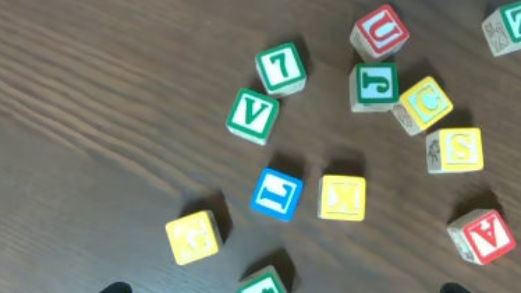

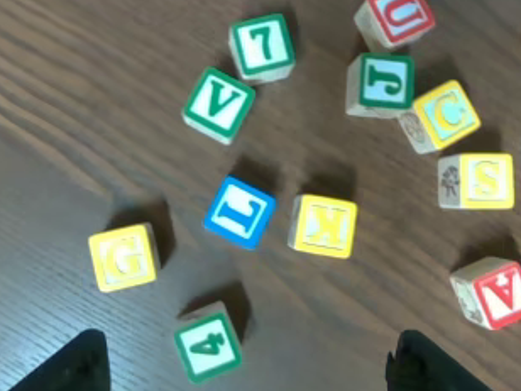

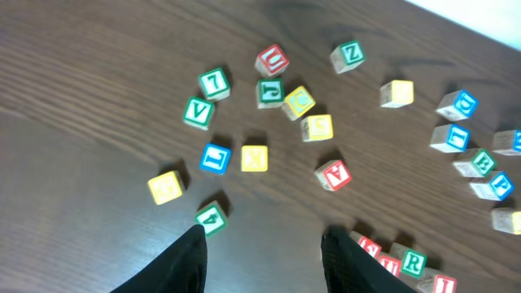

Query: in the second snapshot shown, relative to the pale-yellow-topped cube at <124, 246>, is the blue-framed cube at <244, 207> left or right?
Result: right
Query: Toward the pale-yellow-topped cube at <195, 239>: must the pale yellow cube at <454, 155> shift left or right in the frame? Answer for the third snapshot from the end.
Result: left
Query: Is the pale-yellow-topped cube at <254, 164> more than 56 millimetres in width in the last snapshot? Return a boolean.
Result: false
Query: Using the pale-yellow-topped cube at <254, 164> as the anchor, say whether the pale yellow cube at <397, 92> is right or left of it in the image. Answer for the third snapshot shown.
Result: right
